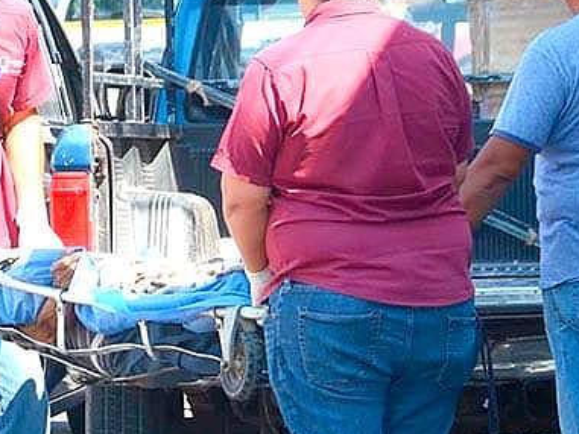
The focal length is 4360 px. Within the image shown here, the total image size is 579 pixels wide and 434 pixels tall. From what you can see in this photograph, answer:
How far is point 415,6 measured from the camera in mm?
16802

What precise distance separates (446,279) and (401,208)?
0.20 meters

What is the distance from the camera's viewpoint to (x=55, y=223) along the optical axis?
12.5 metres

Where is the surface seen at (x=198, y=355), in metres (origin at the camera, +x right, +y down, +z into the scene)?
(-0.22, 0.34, 10.62)

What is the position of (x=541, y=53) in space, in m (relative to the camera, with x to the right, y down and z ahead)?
(0.62, -0.40, 10.69)

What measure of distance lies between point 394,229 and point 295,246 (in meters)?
0.23

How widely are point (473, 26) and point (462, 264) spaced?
6.54 m

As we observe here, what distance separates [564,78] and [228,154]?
1.17 meters

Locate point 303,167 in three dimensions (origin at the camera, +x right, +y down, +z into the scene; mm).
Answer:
(31, -111, 9774)

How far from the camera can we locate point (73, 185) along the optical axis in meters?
12.5

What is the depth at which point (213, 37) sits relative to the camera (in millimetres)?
16716

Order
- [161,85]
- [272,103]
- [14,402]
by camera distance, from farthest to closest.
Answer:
1. [161,85]
2. [14,402]
3. [272,103]

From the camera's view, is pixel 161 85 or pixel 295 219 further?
pixel 161 85

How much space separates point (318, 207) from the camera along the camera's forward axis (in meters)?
9.82

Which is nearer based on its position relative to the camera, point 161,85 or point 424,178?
point 424,178

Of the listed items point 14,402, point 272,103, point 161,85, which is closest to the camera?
point 272,103

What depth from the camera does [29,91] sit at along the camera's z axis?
12548 millimetres

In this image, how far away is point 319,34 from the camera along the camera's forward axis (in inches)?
388

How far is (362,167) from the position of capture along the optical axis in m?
9.75

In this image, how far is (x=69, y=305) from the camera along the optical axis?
35.5 feet

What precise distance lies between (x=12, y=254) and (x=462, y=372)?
1.70 m

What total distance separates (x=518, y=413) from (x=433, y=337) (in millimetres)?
3102

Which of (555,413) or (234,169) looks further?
(555,413)
